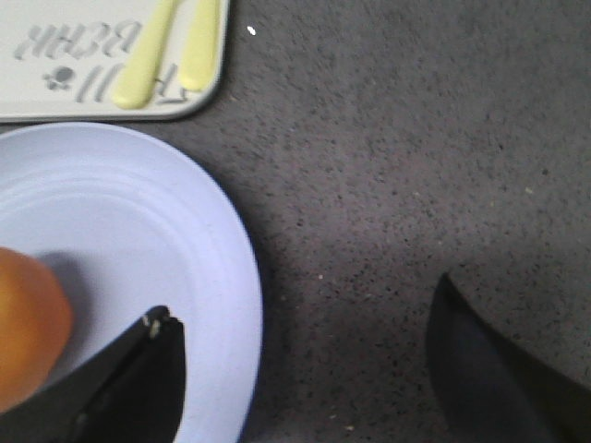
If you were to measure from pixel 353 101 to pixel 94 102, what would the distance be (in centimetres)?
16.0

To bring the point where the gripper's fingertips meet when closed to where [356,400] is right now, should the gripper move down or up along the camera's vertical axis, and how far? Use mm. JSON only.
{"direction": "down", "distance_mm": 57}

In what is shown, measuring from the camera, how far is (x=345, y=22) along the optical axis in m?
0.30

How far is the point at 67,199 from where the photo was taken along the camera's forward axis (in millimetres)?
260

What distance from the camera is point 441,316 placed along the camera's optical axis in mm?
104

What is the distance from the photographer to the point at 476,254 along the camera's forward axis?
0.24m

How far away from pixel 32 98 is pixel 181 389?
0.823ft

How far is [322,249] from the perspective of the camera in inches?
9.58

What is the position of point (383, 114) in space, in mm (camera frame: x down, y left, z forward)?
(-57, -54, 271)

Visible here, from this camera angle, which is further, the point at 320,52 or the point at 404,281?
the point at 320,52

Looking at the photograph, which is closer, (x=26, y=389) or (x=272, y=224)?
(x=26, y=389)

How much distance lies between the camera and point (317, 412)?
215 millimetres

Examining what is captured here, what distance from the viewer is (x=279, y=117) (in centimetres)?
27.6

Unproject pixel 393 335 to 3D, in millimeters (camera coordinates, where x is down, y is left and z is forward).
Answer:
(61, -50, 225)

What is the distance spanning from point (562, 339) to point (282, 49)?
0.746ft

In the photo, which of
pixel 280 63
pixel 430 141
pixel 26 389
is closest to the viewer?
pixel 26 389

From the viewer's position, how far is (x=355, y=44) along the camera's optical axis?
29.3cm

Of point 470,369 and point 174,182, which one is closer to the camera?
point 470,369

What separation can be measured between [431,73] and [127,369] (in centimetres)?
25.3

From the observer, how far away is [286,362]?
0.737 feet

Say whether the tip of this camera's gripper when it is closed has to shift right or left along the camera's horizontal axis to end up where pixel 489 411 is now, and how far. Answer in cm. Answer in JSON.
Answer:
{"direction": "right", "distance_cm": 3.3}

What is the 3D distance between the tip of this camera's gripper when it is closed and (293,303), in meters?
0.12

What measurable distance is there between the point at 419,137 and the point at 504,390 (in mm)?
204

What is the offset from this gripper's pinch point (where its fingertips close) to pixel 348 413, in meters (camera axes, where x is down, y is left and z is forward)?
(0.063, -0.023, 0.097)

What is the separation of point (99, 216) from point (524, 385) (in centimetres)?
23.4

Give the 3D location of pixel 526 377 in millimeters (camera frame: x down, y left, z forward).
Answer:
(28, -39, 77)

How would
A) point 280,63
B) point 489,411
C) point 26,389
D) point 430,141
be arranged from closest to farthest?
point 489,411 → point 26,389 → point 430,141 → point 280,63
